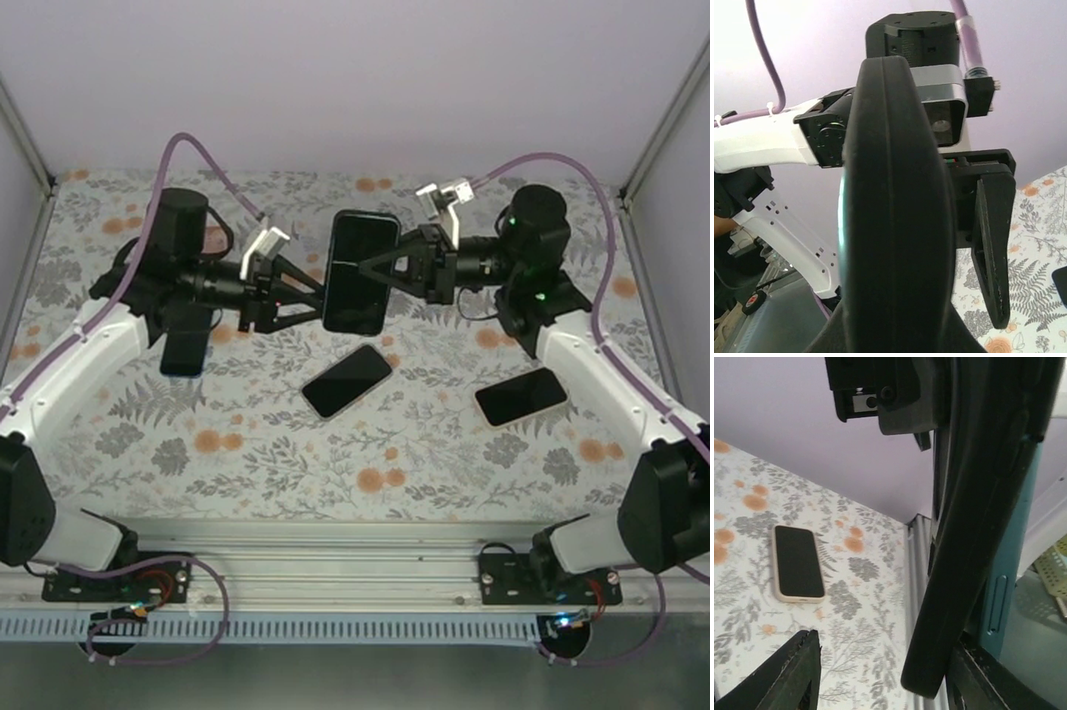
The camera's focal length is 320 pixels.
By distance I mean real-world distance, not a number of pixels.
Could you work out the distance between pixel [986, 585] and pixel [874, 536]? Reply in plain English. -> It's about 586 millimetres.
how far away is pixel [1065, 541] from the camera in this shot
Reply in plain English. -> 1061 millimetres or so.
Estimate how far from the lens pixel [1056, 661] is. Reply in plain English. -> I'd estimate 651 millimetres.
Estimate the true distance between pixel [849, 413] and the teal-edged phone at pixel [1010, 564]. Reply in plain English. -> Roughly 129 millimetres.
